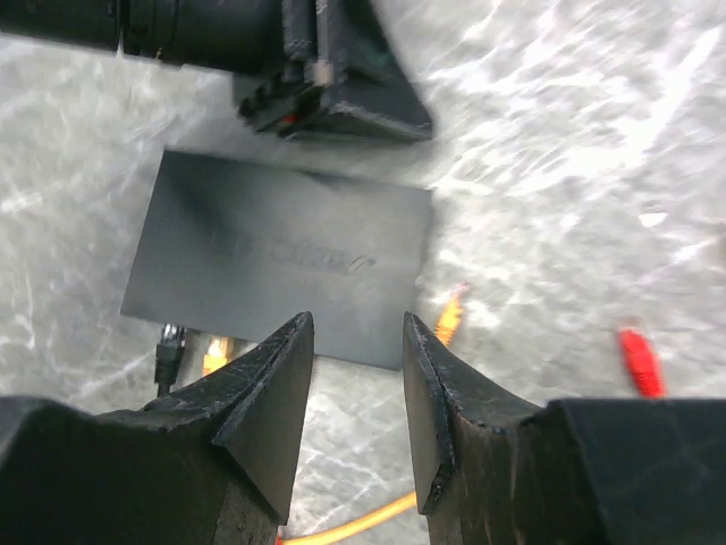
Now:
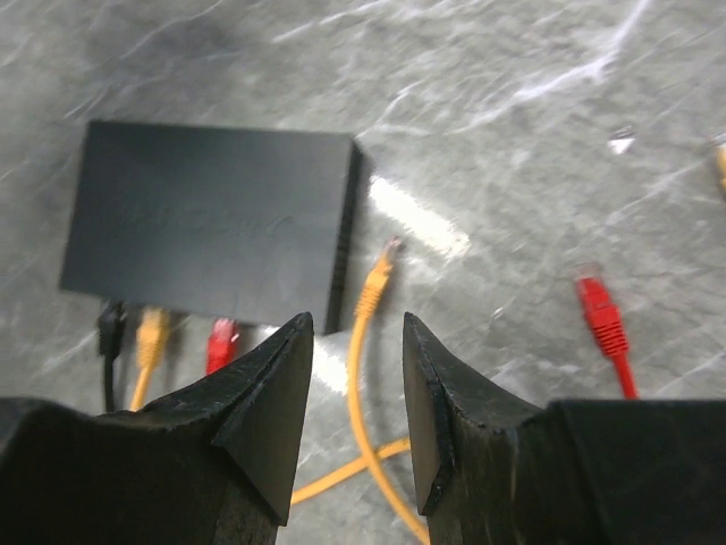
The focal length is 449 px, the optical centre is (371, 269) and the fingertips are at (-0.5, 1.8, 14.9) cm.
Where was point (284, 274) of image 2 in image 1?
[364, 311]
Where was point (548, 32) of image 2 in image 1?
[594, 118]
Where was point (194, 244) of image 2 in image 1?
[274, 276]
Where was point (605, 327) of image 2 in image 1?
[640, 371]
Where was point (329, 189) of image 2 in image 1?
[411, 236]
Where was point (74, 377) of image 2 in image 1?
[115, 402]
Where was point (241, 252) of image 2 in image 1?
[322, 287]
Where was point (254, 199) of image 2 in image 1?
[337, 239]
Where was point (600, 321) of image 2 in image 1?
[637, 366]
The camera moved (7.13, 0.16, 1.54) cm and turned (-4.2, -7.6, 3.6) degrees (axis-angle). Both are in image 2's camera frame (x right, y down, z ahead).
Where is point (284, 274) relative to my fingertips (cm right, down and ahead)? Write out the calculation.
Same point in image 1: (364, 311)
Lens distortion: small
Corrected for the turn = (364, 311) rotated by (4.2, 7.6, -3.6) degrees = (425, 277)
Parallax in x = 425 - 284 = 141 px
Pixels from centre = 425 - 371 = 54 px
Depth = (focal length × move right - pixels from centre × move ahead) / parallax = (449 × 7.13 - 54 × 1.54) / 141 = (3201.37 - 83.16) / 141 = 3118.21 / 141 = 22.1 cm
Right of the camera = (x - centre x) × depth / focal length = (284 - 371) × 22.1 / 449 = -4.3 cm
Down from the camera = (y - centre y) × depth / focal length = (274 - 269) × 22.1 / 449 = 0.2 cm
From the fingertips = (right, down, depth) - fingertips = (-4.3, 0.2, 22.1) - (-0.5, 1.8, 14.9) = (-3.8, -1.6, 7.2) cm
Between the fingers? no
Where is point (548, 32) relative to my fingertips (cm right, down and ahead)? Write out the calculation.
Same point in image 1: (594, 118)
Lens distortion: small
Corrected for the turn = (594, 118) rotated by (4.2, 7.6, -3.6) degrees = (670, 49)
Parallax in x = 670 - 548 = 122 px
Pixels from centre = 670 - 371 = 299 px
Depth = (focal length × move right - pixels from centre × move ahead) / parallax = (449 × 7.13 - 299 × 1.54) / 122 = (3201.37 - 460.46) / 122 = 2740.91 / 122 = 22.5 cm
Right of the camera ≈ 9.0 cm
Down from the camera ≈ -12.1 cm
From the fingertips = (right, down, depth) - fingertips = (9.0, -12.1, 22.5) - (-0.5, 1.8, 14.9) = (9.5, -13.9, 7.6) cm
Between the fingers? no
